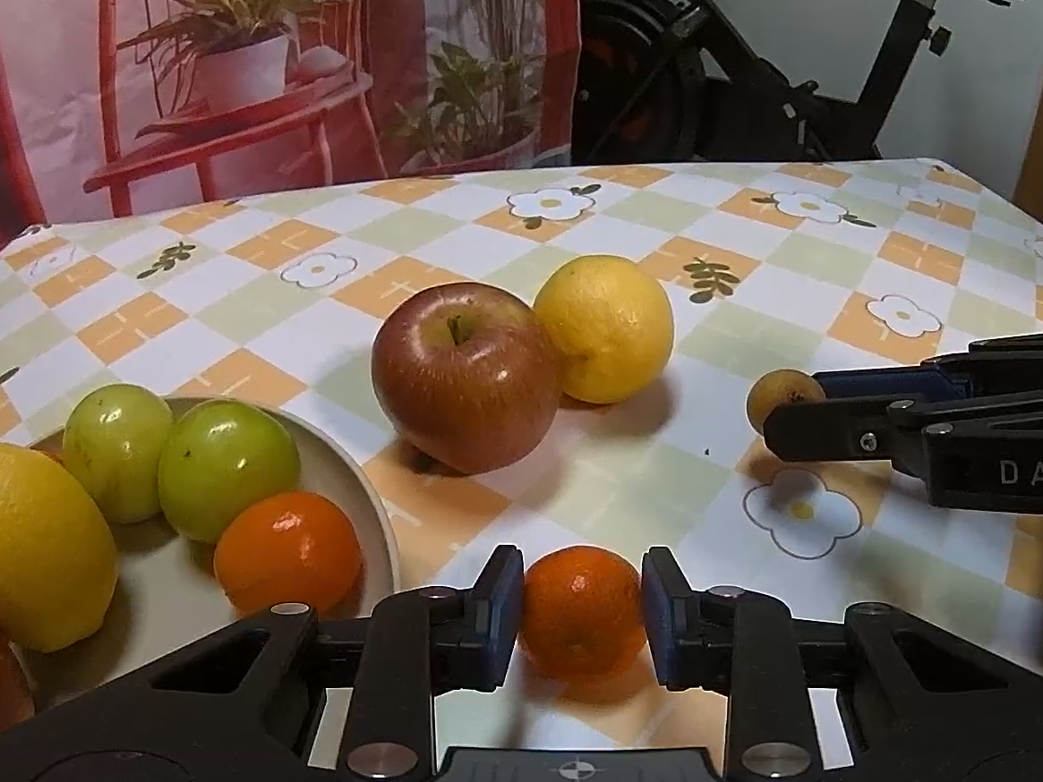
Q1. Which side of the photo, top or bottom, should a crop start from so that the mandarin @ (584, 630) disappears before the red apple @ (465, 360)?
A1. bottom

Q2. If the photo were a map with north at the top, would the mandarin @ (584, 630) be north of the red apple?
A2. no

